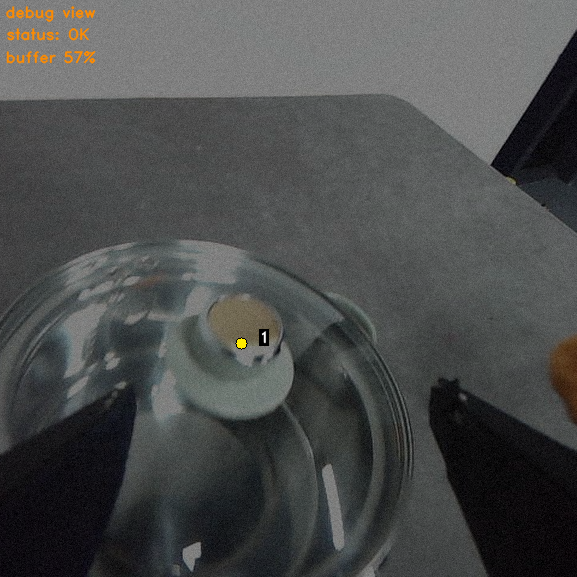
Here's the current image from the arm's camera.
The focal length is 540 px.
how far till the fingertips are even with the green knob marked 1 ~12.2 centimeters.
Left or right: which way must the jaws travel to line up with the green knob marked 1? Left.
